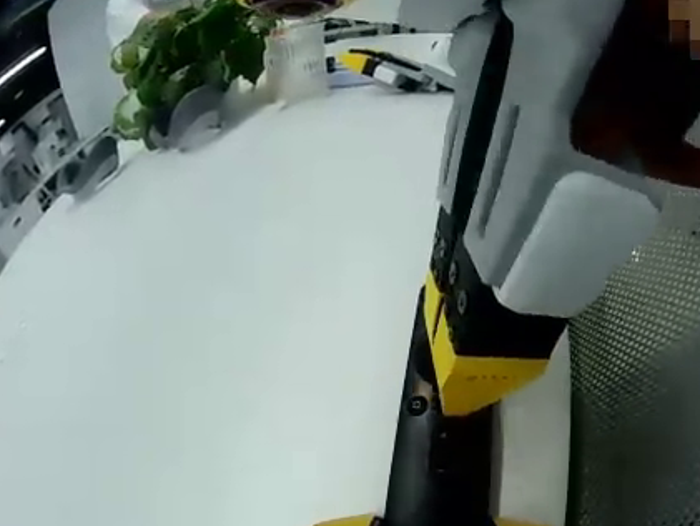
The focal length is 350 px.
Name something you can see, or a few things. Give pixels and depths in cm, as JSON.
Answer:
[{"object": "round white table", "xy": [188, 348], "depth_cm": 19.1}, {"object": "slim black remote control", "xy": [428, 481], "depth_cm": 10.1}]

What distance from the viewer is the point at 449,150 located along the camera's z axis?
95 mm

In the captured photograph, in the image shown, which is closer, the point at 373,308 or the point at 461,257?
the point at 461,257

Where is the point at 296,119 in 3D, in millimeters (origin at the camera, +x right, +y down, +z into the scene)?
(-81, -198, 452)

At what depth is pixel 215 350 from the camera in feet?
0.606

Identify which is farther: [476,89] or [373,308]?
[373,308]

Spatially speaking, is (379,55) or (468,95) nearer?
(468,95)

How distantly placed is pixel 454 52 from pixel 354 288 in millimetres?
133

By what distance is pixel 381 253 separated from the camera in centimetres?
21.1

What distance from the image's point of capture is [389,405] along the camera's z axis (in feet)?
0.460

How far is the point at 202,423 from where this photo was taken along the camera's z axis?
0.502 ft

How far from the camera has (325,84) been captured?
0.522m

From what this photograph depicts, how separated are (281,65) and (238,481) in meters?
0.533

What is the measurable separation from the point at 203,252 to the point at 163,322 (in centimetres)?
6.5

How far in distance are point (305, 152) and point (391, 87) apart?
0.633 feet

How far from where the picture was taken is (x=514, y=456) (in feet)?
0.361

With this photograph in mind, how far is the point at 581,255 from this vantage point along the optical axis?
0.153 feet

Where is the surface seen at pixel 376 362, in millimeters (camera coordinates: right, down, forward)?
(12, 45, 157)
